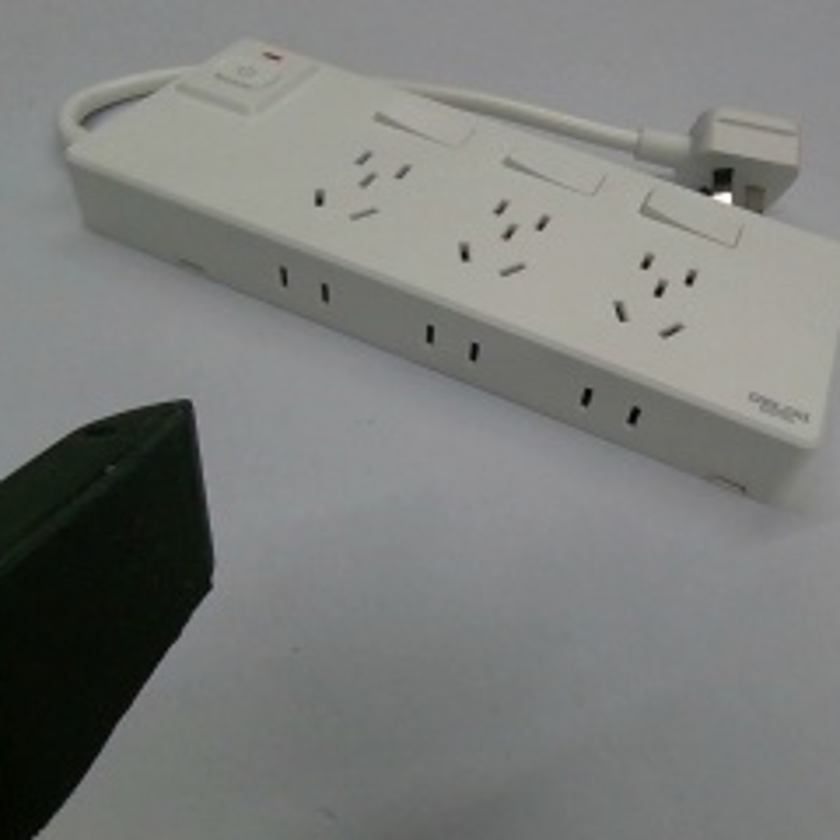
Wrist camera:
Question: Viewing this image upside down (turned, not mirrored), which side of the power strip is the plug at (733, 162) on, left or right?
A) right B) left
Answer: B) left

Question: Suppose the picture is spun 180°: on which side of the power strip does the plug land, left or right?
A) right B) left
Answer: B) left

